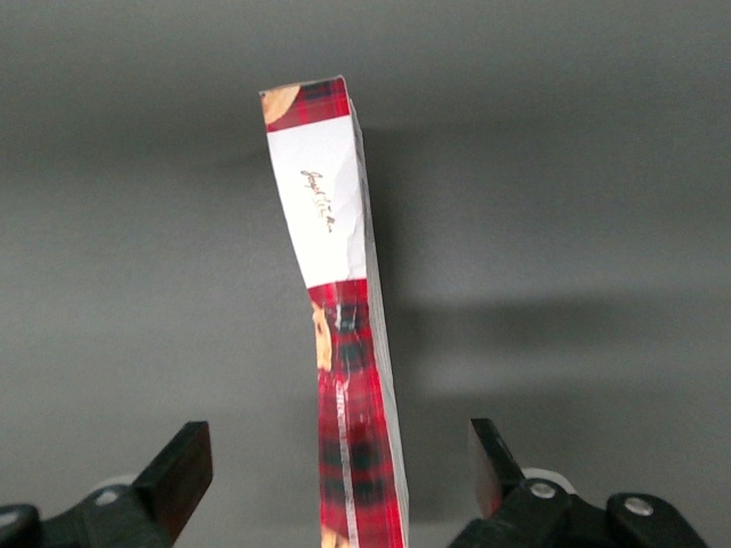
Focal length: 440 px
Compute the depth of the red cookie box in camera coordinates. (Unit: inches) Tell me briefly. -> The camera is separated from the red cookie box by 7.7 inches.
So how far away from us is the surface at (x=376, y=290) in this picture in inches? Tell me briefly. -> The surface at (x=376, y=290) is at a depth of 9.4 inches.
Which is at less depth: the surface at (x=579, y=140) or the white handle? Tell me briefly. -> I don't see the white handle anywhere in the frame.
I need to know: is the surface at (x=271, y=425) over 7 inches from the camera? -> Yes.
